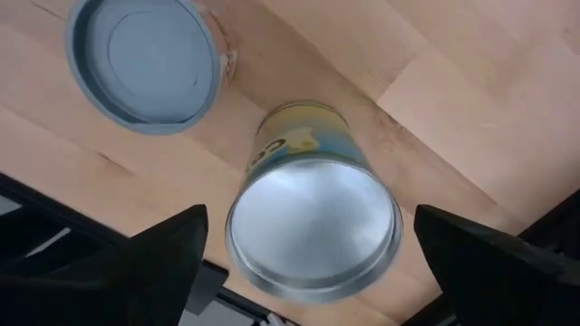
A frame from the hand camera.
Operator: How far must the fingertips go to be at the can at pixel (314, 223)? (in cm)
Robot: 0.4 centimeters.
